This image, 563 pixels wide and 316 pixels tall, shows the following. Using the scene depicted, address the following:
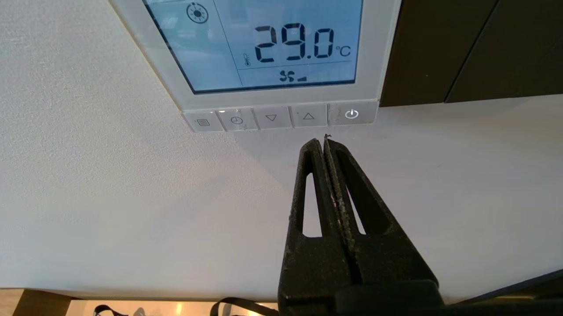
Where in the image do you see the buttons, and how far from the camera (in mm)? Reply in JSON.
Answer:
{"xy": [281, 117], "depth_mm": 133}

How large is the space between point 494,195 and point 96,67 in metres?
0.28

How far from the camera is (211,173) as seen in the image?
21.4 centimetres

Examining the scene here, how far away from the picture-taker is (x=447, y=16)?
3.68 inches

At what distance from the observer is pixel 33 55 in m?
0.13

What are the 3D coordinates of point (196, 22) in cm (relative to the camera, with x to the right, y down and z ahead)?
(-2.9, -4.6, 9.4)

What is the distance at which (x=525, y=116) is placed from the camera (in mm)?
151

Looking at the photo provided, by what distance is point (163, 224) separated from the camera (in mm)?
298

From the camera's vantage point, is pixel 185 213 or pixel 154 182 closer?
pixel 154 182

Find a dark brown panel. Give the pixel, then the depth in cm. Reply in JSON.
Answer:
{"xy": [466, 48], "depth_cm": 10.5}

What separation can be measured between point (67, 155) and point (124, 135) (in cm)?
5.4

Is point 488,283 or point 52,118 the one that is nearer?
point 52,118

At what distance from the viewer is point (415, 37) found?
0.10m

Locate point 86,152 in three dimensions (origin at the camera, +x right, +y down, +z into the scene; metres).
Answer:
(-0.134, -0.005, 0.192)

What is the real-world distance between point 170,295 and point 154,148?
595 mm

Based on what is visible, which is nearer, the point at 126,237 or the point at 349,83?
the point at 349,83

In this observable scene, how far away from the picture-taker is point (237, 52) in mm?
104

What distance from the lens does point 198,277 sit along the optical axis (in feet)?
1.68

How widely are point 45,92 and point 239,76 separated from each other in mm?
112
